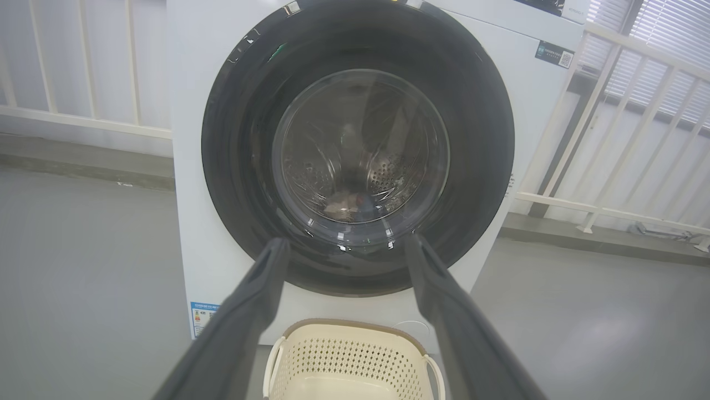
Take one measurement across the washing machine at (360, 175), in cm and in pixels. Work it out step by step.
True span: about 60.5 cm
Edges: (175, 175), (523, 175)
Span in pixels = 523 - 175 = 348 px
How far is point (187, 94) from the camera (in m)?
0.386
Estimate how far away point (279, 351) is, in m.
0.499
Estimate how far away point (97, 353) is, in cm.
54.0
